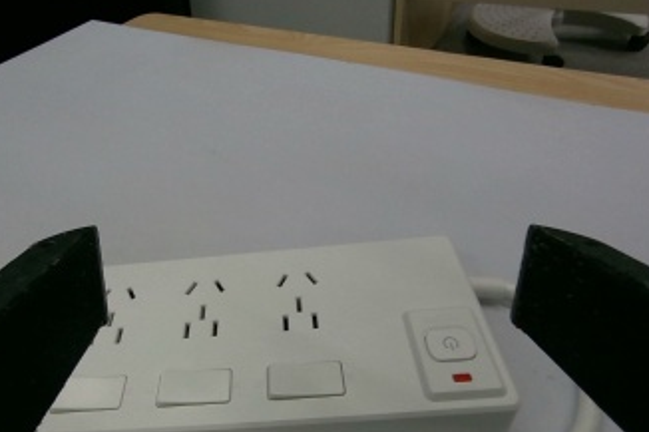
Q1. Estimate the distance between the camera and the power strip. Reply in plain English.
A1. Maybe 0.177 metres.

Q2. Am I right that the switch at (299, 381) is wider than 0.03 metres? Answer yes or no.
A2. no

Q3. Next: overall length of the switch at (299, 381). Reply in plain English.
A3. Approximately 0.029 metres.

